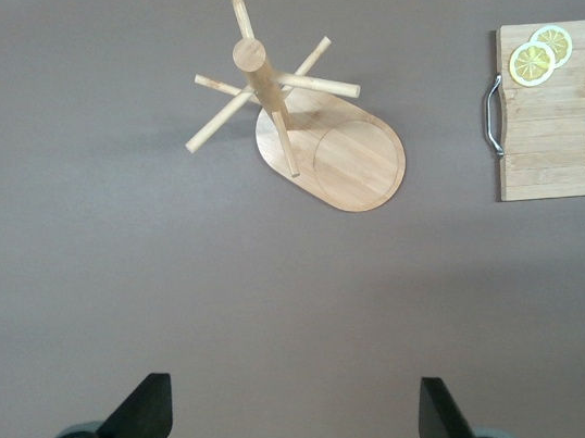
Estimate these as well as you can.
What's the vertical misalignment between the gripper heading and the wooden rod at <313, 84>, seen in the wrist cam? Up 172 millimetres.
How far forward, along the gripper's axis, is the wooden rod at <313, 84> from the tips of the jaws? 185 millimetres.
